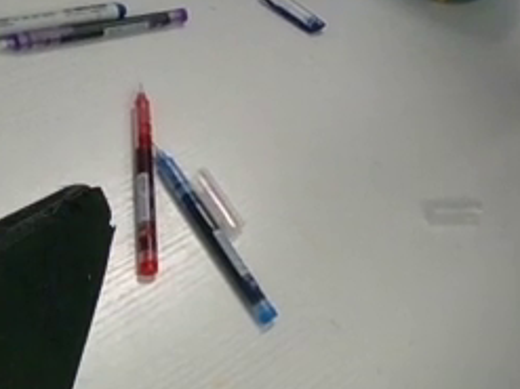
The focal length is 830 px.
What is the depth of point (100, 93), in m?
0.482
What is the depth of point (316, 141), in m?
0.532
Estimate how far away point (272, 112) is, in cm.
53.0
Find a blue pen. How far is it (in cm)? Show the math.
Pixel: (169, 171)
Edges: (156, 152), (272, 323)
Span in pixels = √((272 − 156)² + (323 − 152)²) = 207 px
Actual span ≈ 11.8 cm
Depth = focal length × actual span / span in pixels = 830 × 11.8 / 207 = 47.3 cm
